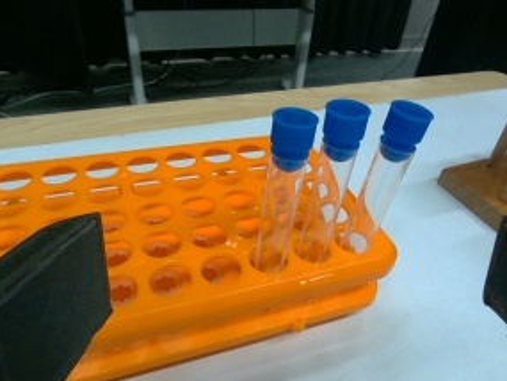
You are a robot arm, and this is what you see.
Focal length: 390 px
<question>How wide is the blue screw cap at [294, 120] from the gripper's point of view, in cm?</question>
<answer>1.5</answer>
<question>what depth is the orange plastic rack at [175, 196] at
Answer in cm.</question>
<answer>20.7</answer>
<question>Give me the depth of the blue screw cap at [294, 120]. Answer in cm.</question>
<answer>13.5</answer>
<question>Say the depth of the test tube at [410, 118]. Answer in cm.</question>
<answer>14.0</answer>
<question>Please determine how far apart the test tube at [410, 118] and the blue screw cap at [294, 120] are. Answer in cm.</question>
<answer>4.3</answer>
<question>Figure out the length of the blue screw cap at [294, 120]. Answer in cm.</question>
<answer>2.3</answer>
